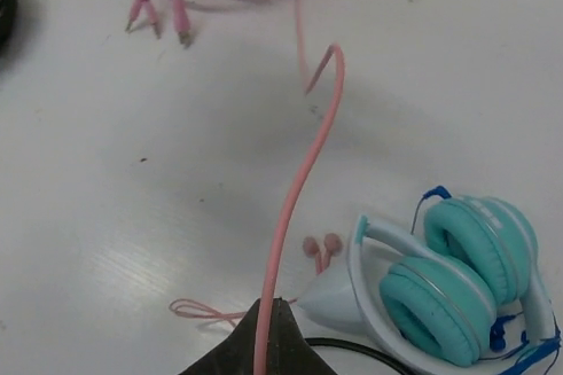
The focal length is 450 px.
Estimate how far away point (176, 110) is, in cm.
43.6
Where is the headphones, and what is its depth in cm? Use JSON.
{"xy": [430, 313], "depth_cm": 29.5}
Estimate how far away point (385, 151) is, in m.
0.413
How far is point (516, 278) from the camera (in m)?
0.309
